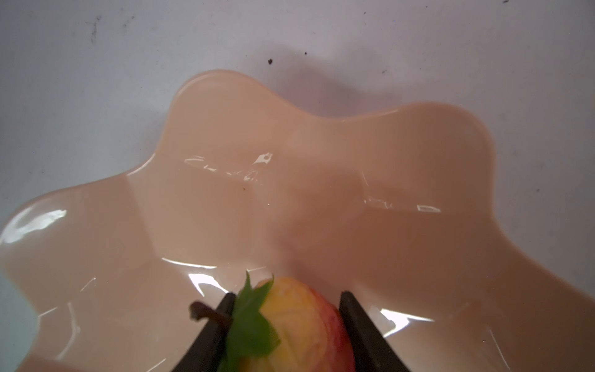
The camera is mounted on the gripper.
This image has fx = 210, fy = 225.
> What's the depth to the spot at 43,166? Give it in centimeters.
15.9 centimeters
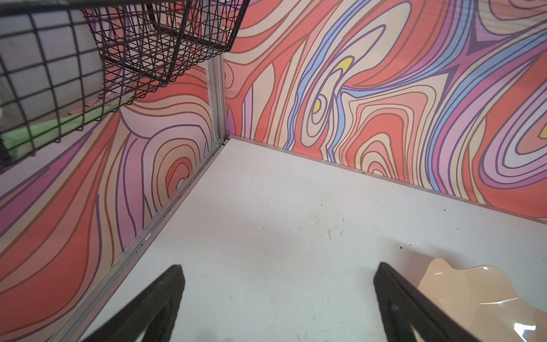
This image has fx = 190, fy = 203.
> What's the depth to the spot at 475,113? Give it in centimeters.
41.9 centimeters
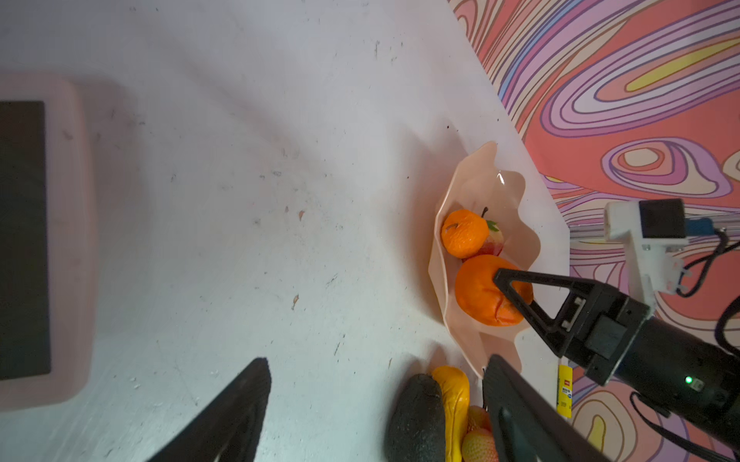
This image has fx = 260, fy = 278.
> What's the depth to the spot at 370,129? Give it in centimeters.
26.8 centimeters
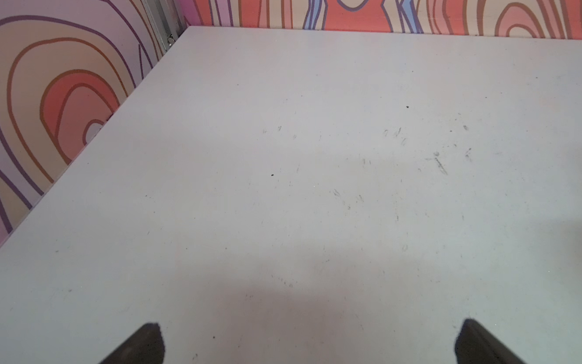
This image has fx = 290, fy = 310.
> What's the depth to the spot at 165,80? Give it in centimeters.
33.1 centimeters
